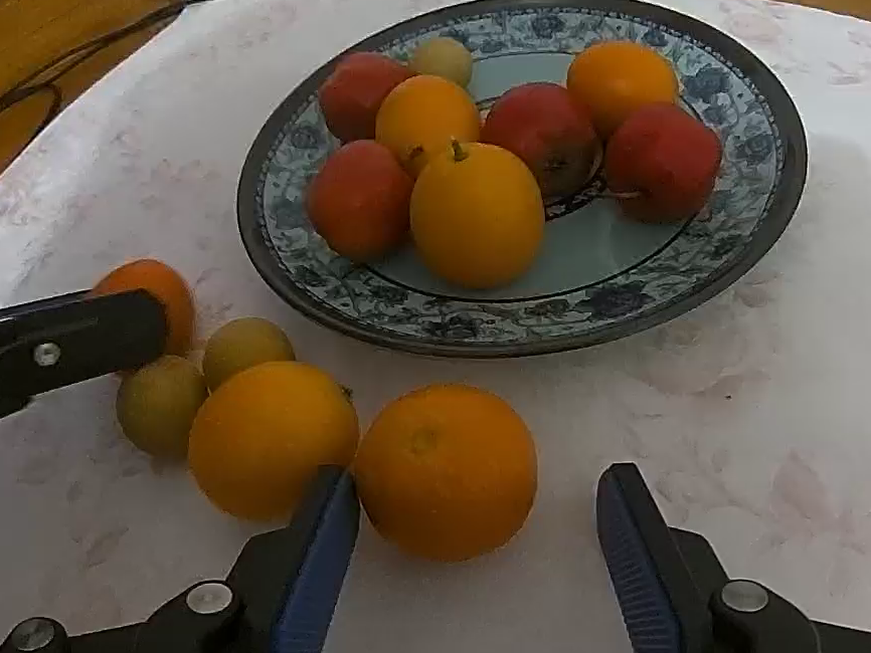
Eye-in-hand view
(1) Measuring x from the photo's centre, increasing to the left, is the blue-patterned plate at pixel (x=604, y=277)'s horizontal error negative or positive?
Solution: negative
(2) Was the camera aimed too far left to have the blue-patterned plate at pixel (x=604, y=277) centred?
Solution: yes
